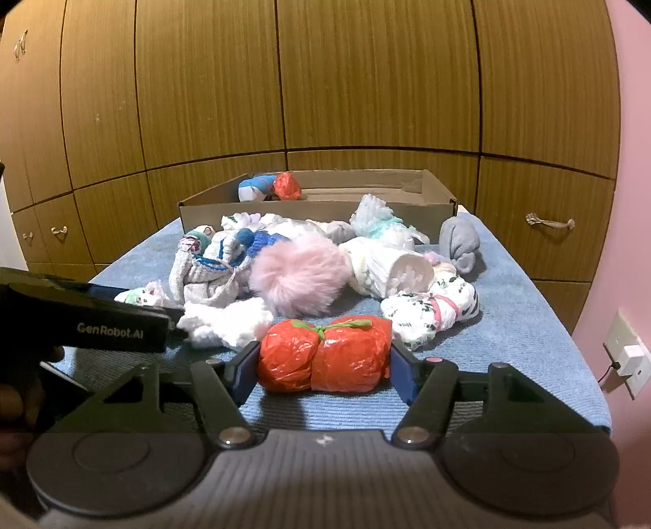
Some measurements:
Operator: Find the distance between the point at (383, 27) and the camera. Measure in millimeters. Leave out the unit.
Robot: 421
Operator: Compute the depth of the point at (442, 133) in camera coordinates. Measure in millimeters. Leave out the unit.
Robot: 507
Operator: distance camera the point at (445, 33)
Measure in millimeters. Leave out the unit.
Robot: 406
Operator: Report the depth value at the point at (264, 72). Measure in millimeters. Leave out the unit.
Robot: 498
